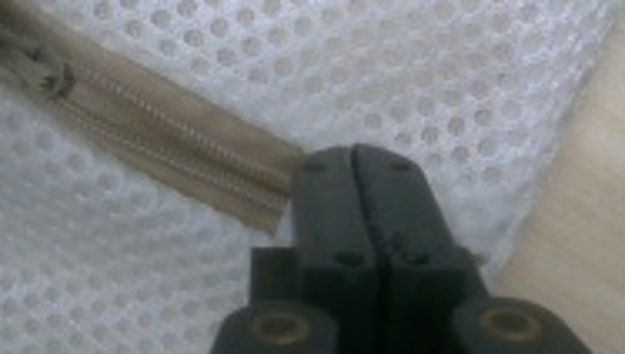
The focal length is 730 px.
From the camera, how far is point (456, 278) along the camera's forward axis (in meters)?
0.071

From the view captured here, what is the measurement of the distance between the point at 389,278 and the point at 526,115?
4.8 centimetres

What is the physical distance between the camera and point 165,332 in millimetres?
112

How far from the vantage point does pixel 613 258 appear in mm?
112

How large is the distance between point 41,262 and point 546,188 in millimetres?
80

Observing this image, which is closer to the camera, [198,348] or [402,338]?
[402,338]

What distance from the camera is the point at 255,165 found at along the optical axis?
0.368 feet

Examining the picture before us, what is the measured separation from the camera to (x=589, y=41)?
10.6cm

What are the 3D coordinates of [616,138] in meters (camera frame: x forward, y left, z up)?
(0.112, -0.046, 0.006)

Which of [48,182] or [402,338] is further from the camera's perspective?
[48,182]

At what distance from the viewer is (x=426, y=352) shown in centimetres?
7.2

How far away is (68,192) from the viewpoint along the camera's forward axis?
4.50 inches

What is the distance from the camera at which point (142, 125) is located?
113 millimetres

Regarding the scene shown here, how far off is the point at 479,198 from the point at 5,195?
7.5cm

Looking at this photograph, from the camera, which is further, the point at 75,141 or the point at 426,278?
the point at 75,141

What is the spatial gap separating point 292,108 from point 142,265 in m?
0.034

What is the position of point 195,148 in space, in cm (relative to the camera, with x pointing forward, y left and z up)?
(11.3, 1.8, 0.4)

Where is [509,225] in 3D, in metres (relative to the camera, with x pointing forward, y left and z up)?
(0.108, -0.029, -0.007)

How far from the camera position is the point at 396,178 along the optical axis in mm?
85

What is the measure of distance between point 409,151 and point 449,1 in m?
0.024

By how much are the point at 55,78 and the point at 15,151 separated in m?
0.013
